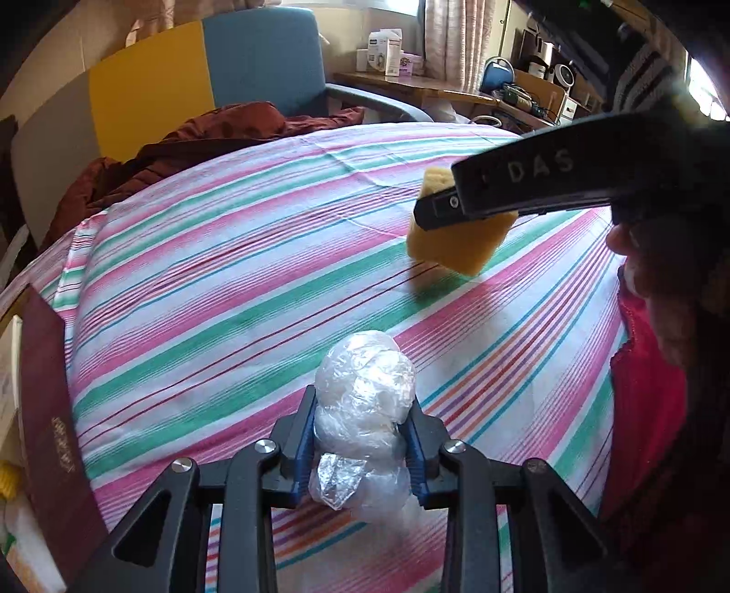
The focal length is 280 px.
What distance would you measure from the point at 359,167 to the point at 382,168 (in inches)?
1.01

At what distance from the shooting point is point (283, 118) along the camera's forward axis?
1.409ft

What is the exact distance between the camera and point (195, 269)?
0.596 ft

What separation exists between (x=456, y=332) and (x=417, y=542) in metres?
0.12

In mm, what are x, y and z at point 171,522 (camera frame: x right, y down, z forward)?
(-44, 48, 42)

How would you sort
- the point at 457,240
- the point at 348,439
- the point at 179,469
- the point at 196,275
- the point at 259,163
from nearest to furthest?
the point at 179,469 < the point at 348,439 < the point at 457,240 < the point at 196,275 < the point at 259,163

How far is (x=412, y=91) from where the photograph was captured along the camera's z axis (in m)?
0.66

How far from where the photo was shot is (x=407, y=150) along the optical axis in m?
0.33

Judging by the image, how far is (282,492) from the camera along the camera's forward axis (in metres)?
0.06

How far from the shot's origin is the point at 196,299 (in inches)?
6.52

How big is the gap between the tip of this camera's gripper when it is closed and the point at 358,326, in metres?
0.04

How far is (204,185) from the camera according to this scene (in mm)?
258

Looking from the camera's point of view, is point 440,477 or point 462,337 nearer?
point 440,477

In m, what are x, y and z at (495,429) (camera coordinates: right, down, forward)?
(0.071, 0.057, 0.124)

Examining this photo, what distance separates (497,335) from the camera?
0.16 m

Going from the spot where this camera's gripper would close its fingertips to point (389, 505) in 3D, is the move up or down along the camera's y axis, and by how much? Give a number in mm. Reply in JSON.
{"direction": "down", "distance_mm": 34}

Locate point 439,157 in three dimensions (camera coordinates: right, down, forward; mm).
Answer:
(109, -219, 323)

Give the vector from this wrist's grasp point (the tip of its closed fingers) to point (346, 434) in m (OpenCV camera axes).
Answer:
(-0.004, 0.007, -0.035)

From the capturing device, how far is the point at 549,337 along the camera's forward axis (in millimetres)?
160

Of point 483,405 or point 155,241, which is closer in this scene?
point 483,405

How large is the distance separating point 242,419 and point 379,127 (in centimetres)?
45.9

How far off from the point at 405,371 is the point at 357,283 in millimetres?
85

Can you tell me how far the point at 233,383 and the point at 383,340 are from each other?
0.08 m

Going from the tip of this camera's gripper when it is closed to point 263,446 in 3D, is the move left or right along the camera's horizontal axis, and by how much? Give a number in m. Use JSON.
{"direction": "left", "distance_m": 0.030}

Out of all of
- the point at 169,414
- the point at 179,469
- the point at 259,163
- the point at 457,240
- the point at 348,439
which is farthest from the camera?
the point at 259,163

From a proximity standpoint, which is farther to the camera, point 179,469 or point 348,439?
point 348,439

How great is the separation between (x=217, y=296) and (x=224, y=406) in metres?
0.08
